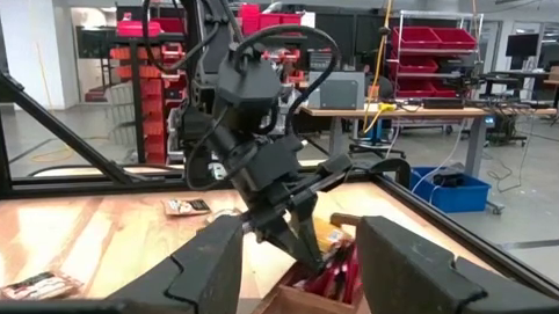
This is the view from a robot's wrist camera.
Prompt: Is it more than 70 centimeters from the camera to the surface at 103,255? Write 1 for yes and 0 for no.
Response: 0

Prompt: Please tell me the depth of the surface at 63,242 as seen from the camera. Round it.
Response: 52 centimeters

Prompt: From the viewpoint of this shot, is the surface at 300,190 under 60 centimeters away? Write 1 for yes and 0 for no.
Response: 1

